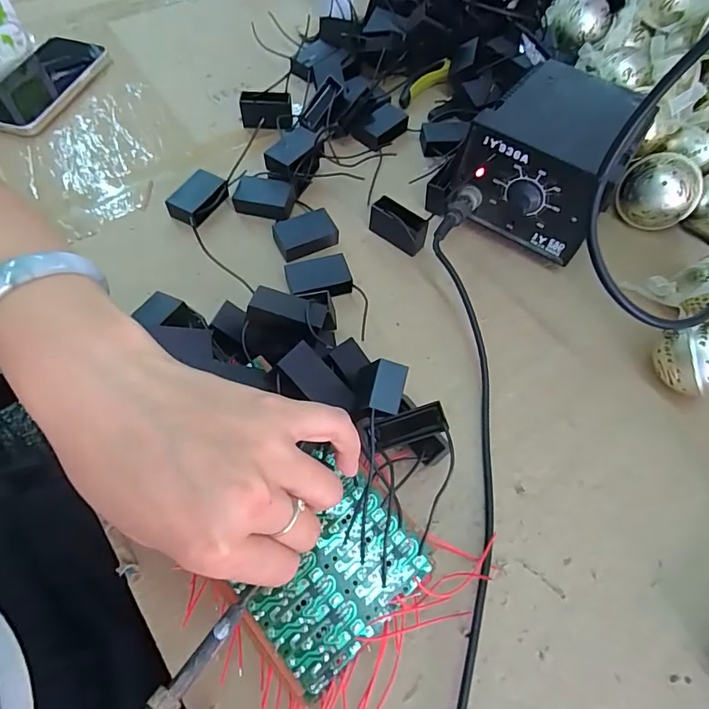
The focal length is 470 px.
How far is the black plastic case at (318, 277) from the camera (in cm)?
37.4
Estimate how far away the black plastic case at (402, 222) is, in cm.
39.3
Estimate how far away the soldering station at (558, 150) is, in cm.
39.4
